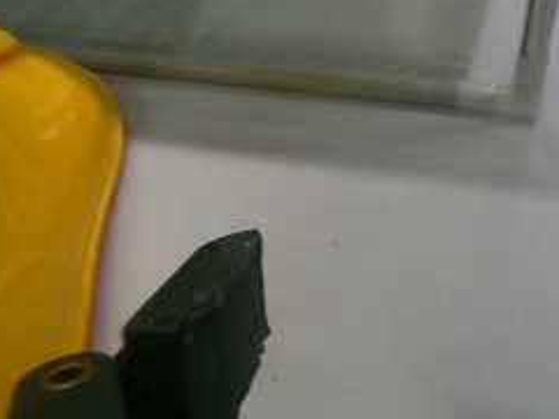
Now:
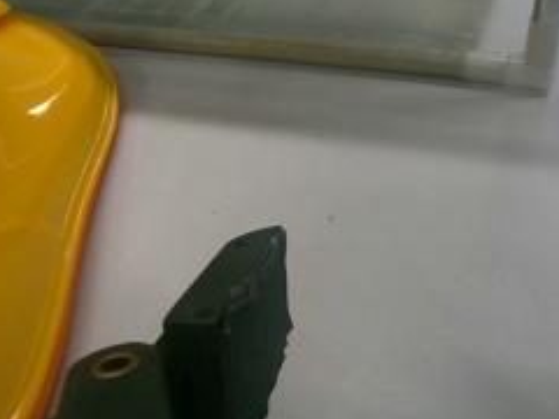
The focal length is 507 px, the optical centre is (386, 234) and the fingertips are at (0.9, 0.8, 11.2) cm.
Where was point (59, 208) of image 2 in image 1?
[74, 236]
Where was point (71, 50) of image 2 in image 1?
[75, 80]
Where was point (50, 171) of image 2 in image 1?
[62, 199]
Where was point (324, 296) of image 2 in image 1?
[327, 318]
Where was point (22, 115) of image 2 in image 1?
[33, 146]
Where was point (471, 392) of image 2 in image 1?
[472, 410]
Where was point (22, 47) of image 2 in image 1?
[29, 80]
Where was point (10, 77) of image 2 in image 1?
[19, 111]
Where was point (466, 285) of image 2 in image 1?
[464, 306]
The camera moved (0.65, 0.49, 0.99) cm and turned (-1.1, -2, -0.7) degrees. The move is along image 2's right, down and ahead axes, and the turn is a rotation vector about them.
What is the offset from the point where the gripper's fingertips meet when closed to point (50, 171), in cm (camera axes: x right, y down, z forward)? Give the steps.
Same point in image 1: (62, 199)
Lens distortion: small
With the camera's turn undone = (62, 199) rotated by (1.1, 2, 0.7) degrees = (86, 186)
Shift in x = 86 - 50 = 36 px
Pixels from centre = 86 - 386 = -300 px
Depth = (focal length · move right - pixels from centre · move ahead) / shift = (507 · 0.65 - (-300) · 0.99) / 36 = (329.55 - (-297)) / 36 = 626.55 / 36 = 17.4 cm
Right of the camera ≈ -11.7 cm
Down from the camera ≈ -2.2 cm
Offset = (right, down, depth) - fingertips = (-11.7, -2.2, 17.4) - (0.9, 0.8, 11.2) = (-12.6, -3.0, 6.2) cm
Is that point where the fingertips would close? no
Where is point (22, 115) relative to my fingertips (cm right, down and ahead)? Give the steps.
Same point in image 1: (33, 146)
Lens distortion: small
With the camera's turn undone = (33, 146) rotated by (1.1, 2, 0.7) degrees = (59, 134)
Shift in x = 59 - 22 = 37 px
Pixels from centre = 59 - 386 = -327 px
Depth = (focal length · move right - pixels from centre · move ahead) / shift = (507 · 0.65 - (-327) · 0.99) / 37 = (329.55 - (-323.73)) / 37 = 653.28 / 37 = 17.7 cm
Right of the camera ≈ -12.9 cm
Down from the camera ≈ -4.2 cm
Offset = (right, down, depth) - fingertips = (-12.9, -4.2, 17.7) - (0.9, 0.8, 11.2) = (-13.8, -5.0, 6.5) cm
Is that point where the fingertips would close? no
